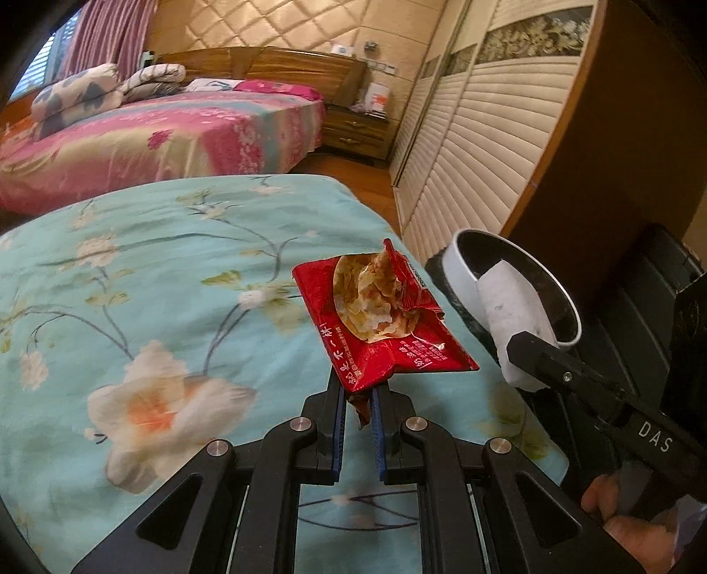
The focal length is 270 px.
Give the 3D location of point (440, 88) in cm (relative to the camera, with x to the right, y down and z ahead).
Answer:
(47.1, -123.8, 121.7)

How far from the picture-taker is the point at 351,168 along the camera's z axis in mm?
1849

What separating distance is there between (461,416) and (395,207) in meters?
1.544

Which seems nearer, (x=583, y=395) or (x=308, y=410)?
(x=308, y=410)

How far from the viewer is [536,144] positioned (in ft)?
1.548

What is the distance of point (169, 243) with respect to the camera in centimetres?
21.2

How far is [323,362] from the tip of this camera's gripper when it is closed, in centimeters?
5.4

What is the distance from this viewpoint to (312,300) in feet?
0.387

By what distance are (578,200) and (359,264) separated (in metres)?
0.511

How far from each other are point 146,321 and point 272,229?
0.505ft

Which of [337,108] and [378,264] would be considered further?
[337,108]

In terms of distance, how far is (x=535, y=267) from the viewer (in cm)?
33.2

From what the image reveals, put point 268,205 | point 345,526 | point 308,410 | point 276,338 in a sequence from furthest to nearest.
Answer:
point 268,205 → point 276,338 → point 345,526 → point 308,410

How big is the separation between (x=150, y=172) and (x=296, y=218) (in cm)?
45.3

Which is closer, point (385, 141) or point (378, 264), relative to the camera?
point (378, 264)

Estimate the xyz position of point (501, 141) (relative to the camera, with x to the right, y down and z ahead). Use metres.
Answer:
(0.403, -0.457, 0.621)

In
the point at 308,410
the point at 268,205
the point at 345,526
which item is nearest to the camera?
the point at 308,410

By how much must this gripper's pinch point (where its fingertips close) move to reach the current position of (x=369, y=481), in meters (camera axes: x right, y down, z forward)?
(0.006, 0.063, 0.000)

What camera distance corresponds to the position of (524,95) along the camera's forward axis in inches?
19.55

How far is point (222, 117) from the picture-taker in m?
0.563

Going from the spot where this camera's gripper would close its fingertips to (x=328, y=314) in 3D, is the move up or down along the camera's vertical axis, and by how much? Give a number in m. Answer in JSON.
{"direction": "up", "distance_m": 0.030}

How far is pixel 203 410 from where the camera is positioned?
131mm

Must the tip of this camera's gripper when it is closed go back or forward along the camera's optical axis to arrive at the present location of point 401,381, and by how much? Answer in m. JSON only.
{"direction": "forward", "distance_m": 0.054}

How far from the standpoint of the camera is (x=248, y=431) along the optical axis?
0.435 ft

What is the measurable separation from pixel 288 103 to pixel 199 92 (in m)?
0.681

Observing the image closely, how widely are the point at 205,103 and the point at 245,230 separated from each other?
947mm

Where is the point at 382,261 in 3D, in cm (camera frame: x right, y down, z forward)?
(1.1, -1.9, 13.0)
